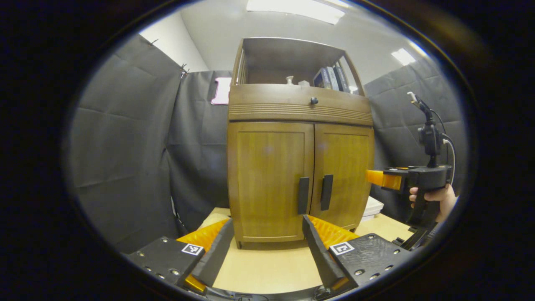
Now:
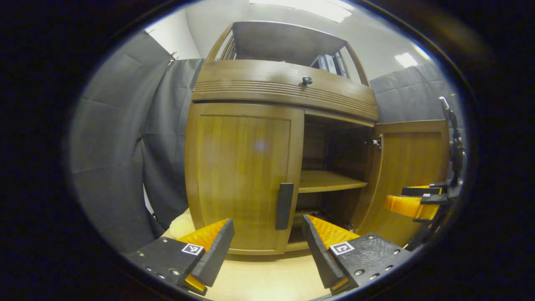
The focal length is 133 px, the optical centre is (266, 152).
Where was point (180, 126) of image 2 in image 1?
[202, 134]
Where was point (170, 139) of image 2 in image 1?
[194, 145]
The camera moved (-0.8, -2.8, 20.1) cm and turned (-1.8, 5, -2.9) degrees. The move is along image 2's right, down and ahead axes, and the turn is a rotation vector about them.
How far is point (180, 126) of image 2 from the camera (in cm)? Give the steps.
Match in image 1: (202, 134)
Lens distortion: too large to triangulate
Depth ~ 83.6 cm
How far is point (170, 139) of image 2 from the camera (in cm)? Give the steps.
Match in image 1: (194, 145)
Lens distortion: too large to triangulate
Depth ~ 80.3 cm
